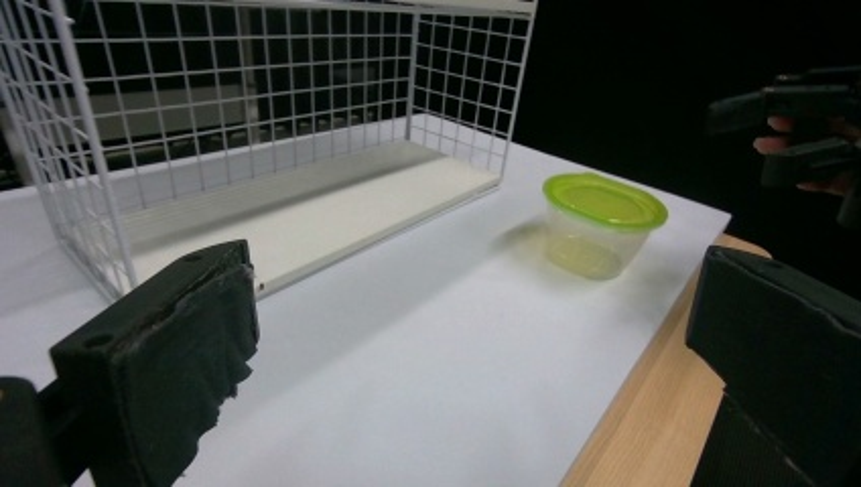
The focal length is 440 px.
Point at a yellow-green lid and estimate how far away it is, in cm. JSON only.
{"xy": [604, 218], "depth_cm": 33.9}
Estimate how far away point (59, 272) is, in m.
0.306
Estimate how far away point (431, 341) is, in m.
0.292
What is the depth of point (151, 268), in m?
0.300
